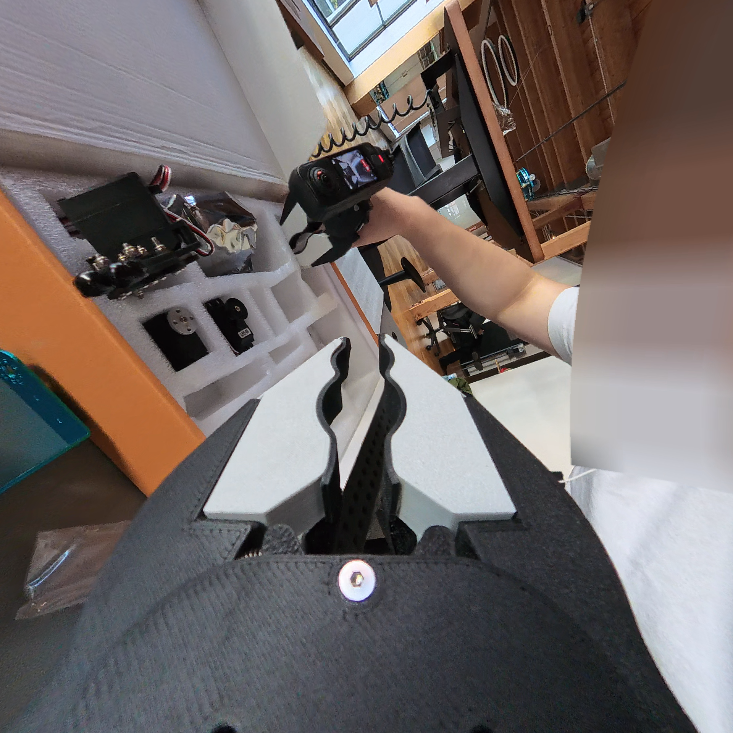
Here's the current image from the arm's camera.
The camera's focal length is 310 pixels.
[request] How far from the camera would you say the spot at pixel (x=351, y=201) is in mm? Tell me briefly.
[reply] The depth at the spot at pixel (x=351, y=201) is 290 mm.
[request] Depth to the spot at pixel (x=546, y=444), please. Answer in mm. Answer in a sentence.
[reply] From the viewpoint of this photo, the spot at pixel (x=546, y=444) is 2915 mm away.
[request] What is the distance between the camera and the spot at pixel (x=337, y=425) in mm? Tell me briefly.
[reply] The depth at the spot at pixel (x=337, y=425) is 338 mm.
